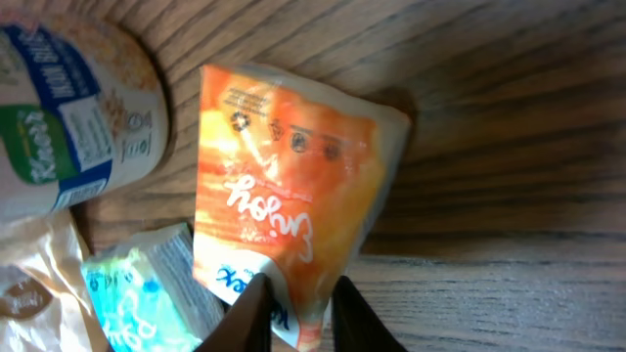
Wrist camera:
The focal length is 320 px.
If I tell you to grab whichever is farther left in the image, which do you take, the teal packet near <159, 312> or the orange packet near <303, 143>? The teal packet.
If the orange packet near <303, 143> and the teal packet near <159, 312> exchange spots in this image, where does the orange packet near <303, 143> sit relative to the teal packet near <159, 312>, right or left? Left.
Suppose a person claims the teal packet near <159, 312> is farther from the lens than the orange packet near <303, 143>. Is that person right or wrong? Right.
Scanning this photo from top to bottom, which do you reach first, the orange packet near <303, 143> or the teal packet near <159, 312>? The orange packet.
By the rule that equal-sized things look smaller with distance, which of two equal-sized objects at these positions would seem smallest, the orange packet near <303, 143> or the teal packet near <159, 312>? The teal packet.
